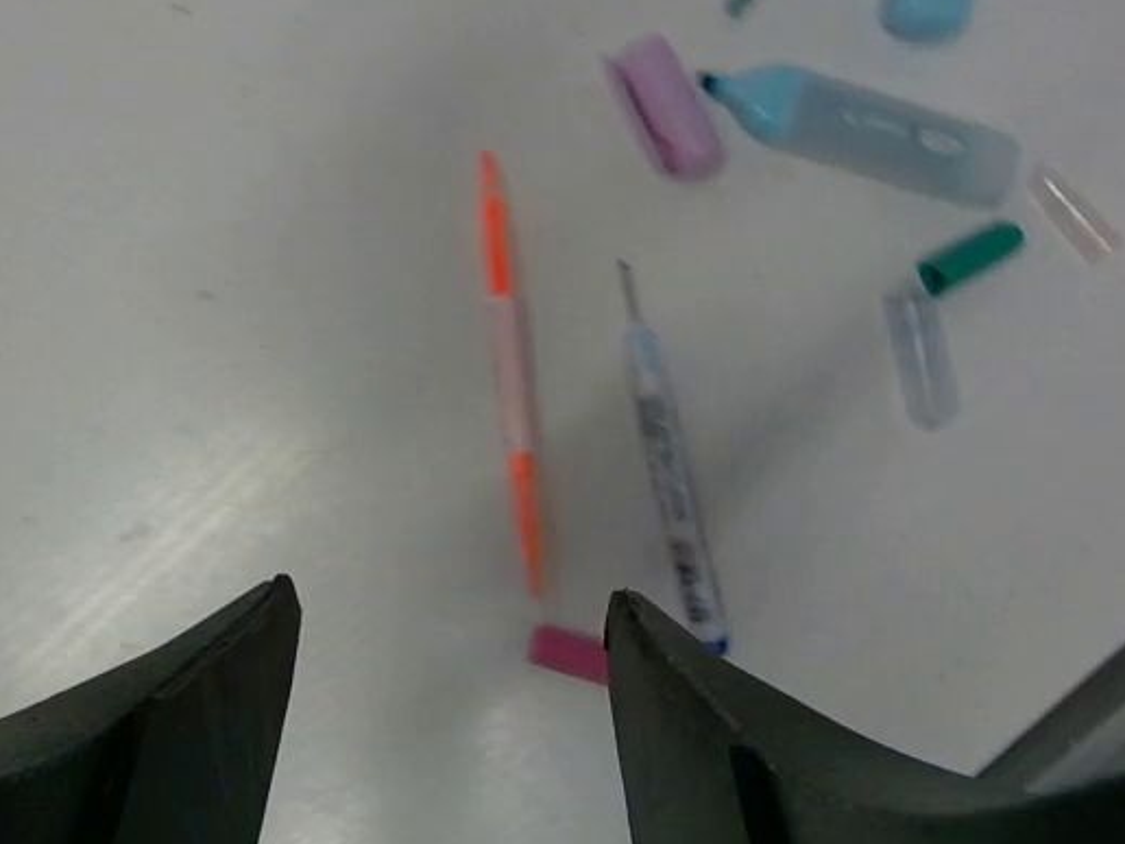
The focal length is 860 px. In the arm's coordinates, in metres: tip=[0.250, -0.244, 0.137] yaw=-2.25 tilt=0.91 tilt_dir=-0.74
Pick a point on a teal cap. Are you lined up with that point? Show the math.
Teal cap: at (969, 258)
Spot straight below the gripper: (440, 570)
Offset right in the image ≈ 0.167 m
Offset up in the image ≈ 0.101 m
Image right, in the arm's axes = (cos(yaw), sin(yaw)) = (cos(-2.25), sin(-2.25)) = (-0.628, -0.778)
Image up, in the arm's axes = (-sin(yaw), cos(yaw)) = (0.778, -0.628)
Move = offset right · image right + offset up · image up = 0.167 · (-0.628, -0.778) + 0.101 · (0.778, -0.628) = (-0.026, -0.193) m
New position = tip + move = (0.250, -0.244) + (-0.026, -0.193) = (0.224, -0.437) m
Length of the move = √((-0.026)² + (-0.193)²) = 0.195 m
Lined up (within 0.02 m)? 0.195 ≥ 0.02, so no
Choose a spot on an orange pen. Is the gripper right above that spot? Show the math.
Orange pen: at (509, 319)
Spot straight below the gripper: (440, 570)
Offset right in the image ≈ 0.020 m
Offset up in the image ≈ 0.078 m
Image right, in the arm's axes = (cos(yaw), sin(yaw)) = (cos(-2.25), sin(-2.25)) = (-0.628, -0.778)
Image up, in the arm's axes = (-sin(yaw), cos(yaw)) = (0.778, -0.628)
Move = offset right · image right + offset up · image up = 0.020 · (-0.628, -0.778) + 0.078 · (0.778, -0.628) = (0.048, -0.065) m
New position = tip + move = (0.250, -0.244) + (0.048, -0.065) = (0.298, -0.309) m
Length of the move = √(0.048² + (-0.065)²) = 0.081 m
Lined up (within 0.02 m)? 0.081 ≥ 0.02, so no
